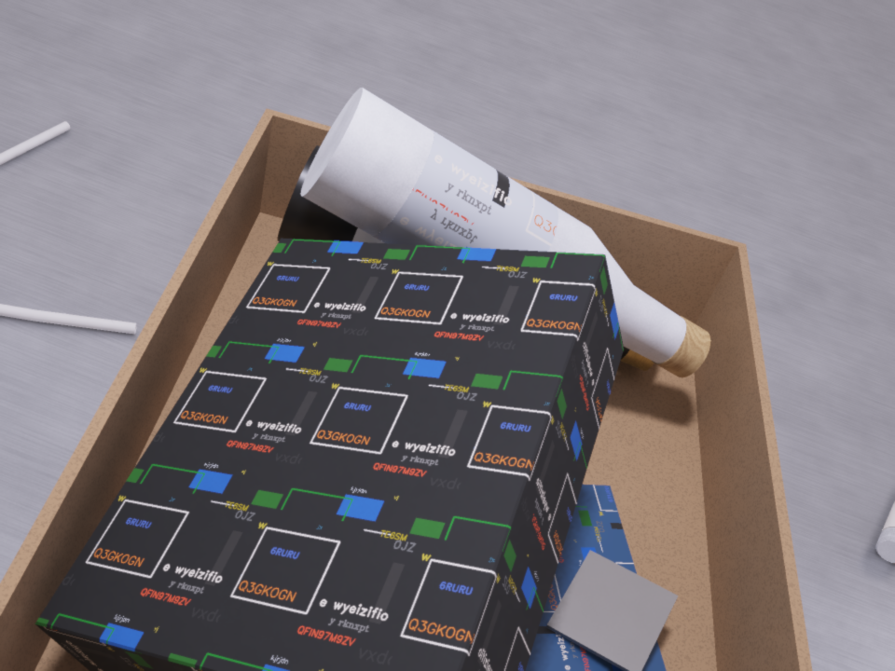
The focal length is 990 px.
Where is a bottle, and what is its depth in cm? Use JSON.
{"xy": [470, 209], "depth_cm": 47.2}
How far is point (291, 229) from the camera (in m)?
0.550
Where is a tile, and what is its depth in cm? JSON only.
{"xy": [612, 612], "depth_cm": 44.9}
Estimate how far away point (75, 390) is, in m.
0.495
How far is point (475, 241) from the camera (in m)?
0.477
